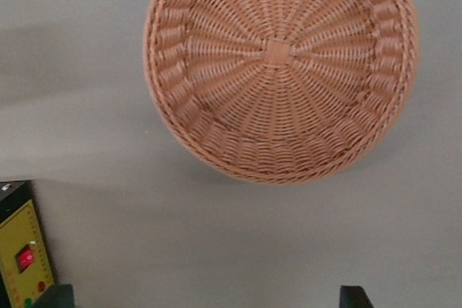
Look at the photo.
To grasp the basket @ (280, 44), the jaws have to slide right.
